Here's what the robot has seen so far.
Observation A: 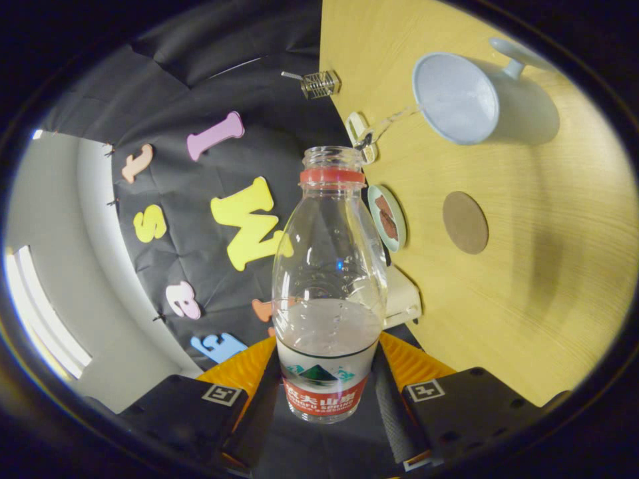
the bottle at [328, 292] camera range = 8.9cm
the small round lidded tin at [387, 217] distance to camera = 54.1cm
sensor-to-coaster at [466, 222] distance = 25.7cm
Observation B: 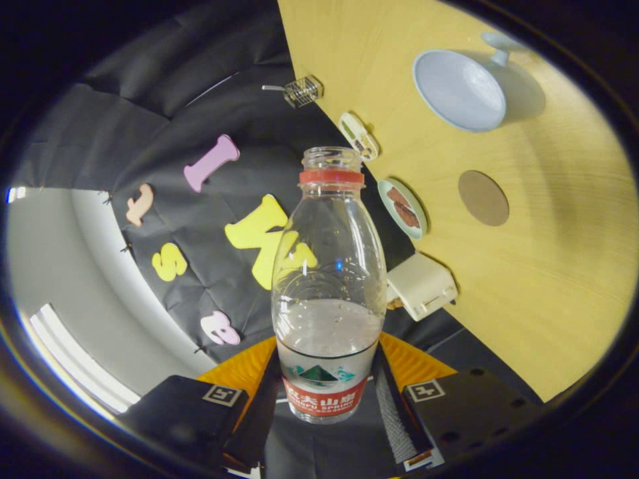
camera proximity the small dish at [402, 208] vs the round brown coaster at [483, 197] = The round brown coaster
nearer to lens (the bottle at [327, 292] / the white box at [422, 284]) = The bottle
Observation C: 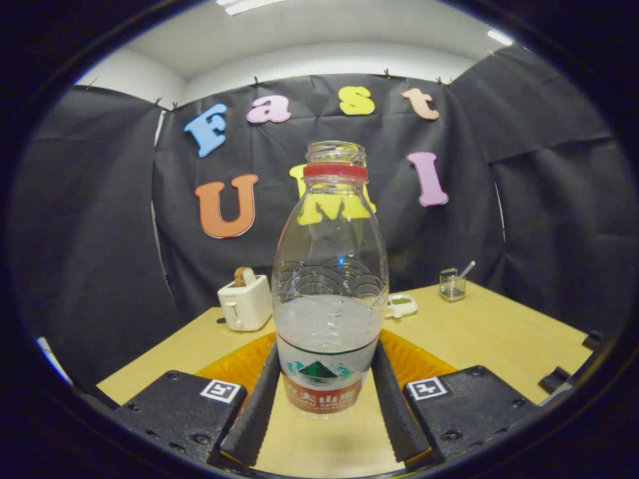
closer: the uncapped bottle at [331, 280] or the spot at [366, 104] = The uncapped bottle at [331, 280]
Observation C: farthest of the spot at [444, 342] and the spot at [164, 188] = The spot at [164, 188]
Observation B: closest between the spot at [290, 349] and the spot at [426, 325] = The spot at [290, 349]
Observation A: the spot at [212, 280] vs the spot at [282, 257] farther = The spot at [212, 280]
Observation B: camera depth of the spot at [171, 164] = 72.4cm
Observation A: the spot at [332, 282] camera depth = 8.9cm
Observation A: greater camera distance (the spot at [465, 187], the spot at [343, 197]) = The spot at [465, 187]
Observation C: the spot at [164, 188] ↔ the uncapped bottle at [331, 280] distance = 115.6cm
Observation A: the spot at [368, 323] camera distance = 9.2cm
